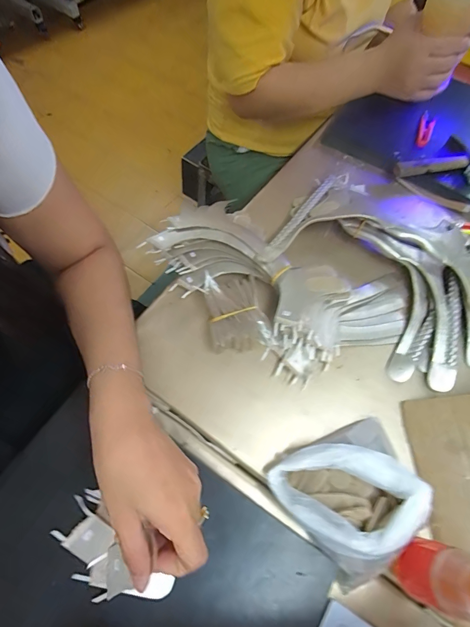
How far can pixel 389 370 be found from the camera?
416 mm

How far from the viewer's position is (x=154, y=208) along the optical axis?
1.412 meters

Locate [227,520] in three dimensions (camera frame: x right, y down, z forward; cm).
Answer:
(-0.7, 18.9, 31.4)

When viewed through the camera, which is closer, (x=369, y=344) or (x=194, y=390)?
(x=194, y=390)

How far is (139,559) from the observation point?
0.821 ft

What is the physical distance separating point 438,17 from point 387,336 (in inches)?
15.87

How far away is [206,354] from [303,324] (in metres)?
0.118

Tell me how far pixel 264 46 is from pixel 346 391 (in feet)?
1.612

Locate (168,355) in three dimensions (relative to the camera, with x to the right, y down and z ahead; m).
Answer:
(-0.078, 0.049, 0.401)

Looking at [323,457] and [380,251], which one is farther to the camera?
[380,251]

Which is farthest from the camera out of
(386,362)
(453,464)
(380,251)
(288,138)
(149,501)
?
(288,138)

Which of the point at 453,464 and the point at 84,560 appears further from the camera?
the point at 453,464

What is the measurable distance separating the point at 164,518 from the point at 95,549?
0.352ft

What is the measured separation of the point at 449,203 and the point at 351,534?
1.626 feet

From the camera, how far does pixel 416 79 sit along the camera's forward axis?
1.517 feet

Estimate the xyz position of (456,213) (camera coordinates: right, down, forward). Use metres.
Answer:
(0.346, -0.156, 0.537)

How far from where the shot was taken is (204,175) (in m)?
0.881

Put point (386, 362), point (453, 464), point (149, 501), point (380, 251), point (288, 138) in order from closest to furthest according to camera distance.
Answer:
point (149, 501) → point (453, 464) → point (386, 362) → point (380, 251) → point (288, 138)

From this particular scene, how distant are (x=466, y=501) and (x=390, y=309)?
0.223m

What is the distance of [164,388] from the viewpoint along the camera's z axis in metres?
0.385

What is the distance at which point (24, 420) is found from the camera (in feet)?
1.271

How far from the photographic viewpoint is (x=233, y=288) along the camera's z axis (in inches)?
16.33

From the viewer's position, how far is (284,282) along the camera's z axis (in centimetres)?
41.2
